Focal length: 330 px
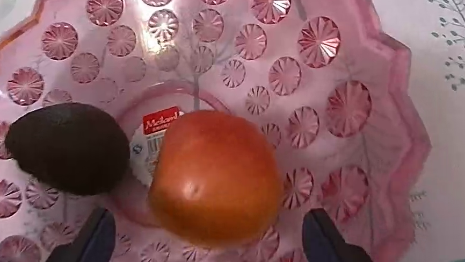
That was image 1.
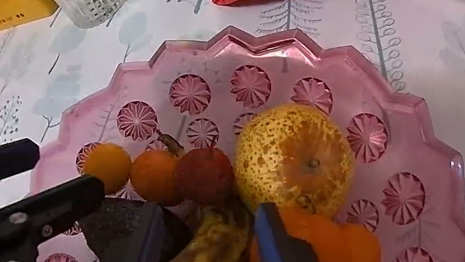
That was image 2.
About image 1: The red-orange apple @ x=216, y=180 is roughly 6 centimeters across.
